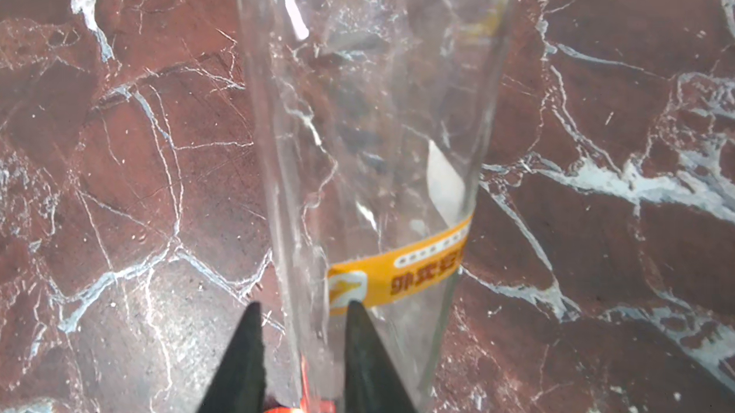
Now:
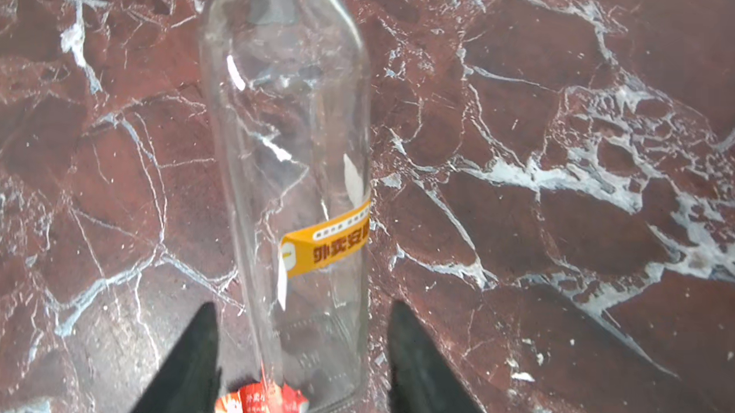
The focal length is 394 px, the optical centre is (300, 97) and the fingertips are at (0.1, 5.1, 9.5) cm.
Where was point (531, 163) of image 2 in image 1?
[629, 167]
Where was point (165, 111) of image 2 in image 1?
[184, 85]
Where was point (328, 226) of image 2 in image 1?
[416, 249]
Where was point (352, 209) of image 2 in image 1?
[447, 227]
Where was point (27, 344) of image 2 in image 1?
[29, 337]
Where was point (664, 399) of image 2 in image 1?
out of view
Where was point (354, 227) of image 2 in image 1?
[449, 249]
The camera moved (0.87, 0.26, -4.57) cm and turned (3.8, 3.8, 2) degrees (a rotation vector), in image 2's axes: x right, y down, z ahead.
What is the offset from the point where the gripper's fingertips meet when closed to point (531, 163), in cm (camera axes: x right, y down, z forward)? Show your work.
Match in image 1: (629, 167)
Lens distortion: small
Without the rotation = (629, 167) rotated by (-3.8, -3.8, -2) degrees = (593, 179)
Parallax in x = 593 - 531 = 62 px
Pixels from centre = 593 - 300 = 293 px
Depth = (focal length · move right - pixels from centre · move ahead) / parallax = (394 · 0.87 - 293 · (-4.57)) / 62 = (342.78 - (-1339.01)) / 62 = 1681.79 / 62 = 27.1 cm
Right of the camera ≈ 15.9 cm
Down from the camera ≈ 4.2 cm
From the fingertips = (right, down, depth) - fingertips = (15.9, 4.2, 27.1) - (0.1, 5.1, 9.5) = (15.8, -0.9, 17.6) cm
Between the fingers? no
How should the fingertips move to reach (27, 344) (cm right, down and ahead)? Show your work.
Match in image 1: (29, 337)
Lens distortion: small
Without the rotation = (29, 337) rotated by (-3.8, -3.8, -2) degrees = (-15, 399)
Parallax in y = 399 - 344 = 55 px
Pixels from centre = 399 - 97 = 302 px
Depth = (focal length · move down - pixels from centre · move ahead) / parallax = (394 · 0.26 - 302 · (-4.57)) / 55 = (102.44 - (-1380.14)) / 55 = 1482.58 / 55 = 27.0 cm
Right of the camera ≈ -18.8 cm
Down from the camera ≈ 15.9 cm
From the fingertips = (right, down, depth) - fingertips = (-18.8, 15.9, 27.0) - (0.1, 5.1, 9.5) = (-18.9, 10.8, 17.5) cm
Between the fingers? no
